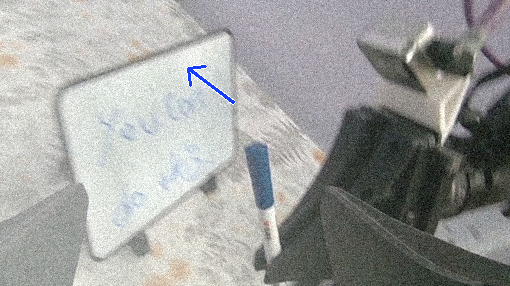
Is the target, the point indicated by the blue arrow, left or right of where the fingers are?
left
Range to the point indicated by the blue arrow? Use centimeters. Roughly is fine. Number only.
51
